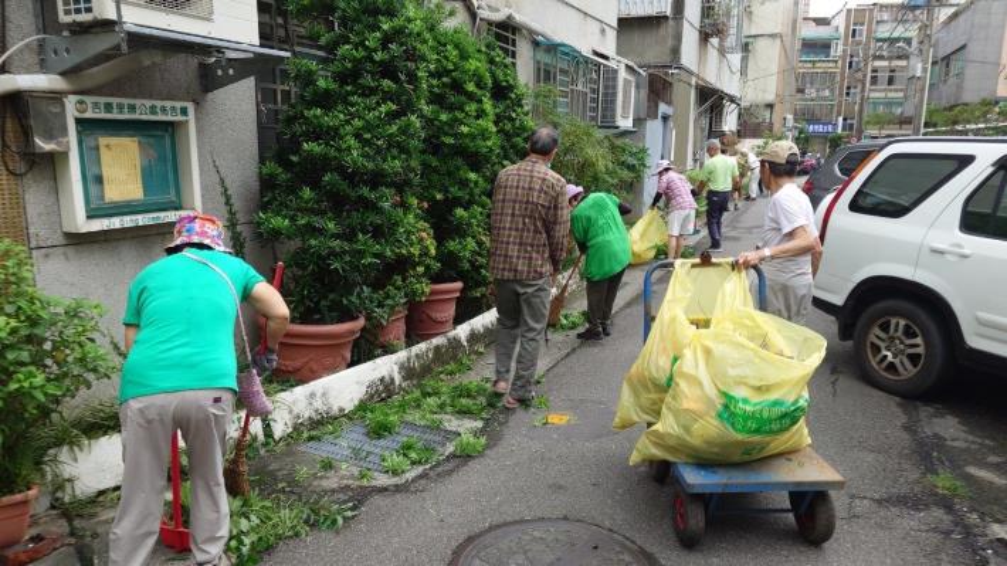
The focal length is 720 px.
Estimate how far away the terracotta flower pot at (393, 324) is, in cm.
587.1
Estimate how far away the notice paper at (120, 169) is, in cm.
429.3
